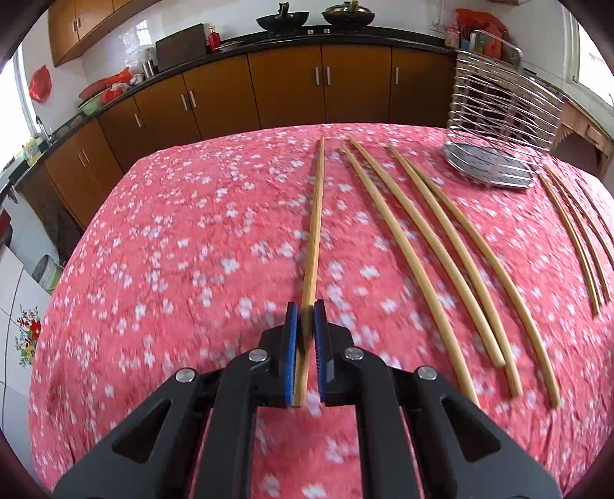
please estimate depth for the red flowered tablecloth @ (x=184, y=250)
167 millimetres

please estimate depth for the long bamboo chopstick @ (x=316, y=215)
173 millimetres

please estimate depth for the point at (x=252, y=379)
66 millimetres

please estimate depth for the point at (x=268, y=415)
94 millimetres

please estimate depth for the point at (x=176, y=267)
157 millimetres

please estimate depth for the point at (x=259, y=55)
874 millimetres

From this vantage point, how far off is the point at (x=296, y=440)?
85 millimetres

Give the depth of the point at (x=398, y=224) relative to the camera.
162 millimetres

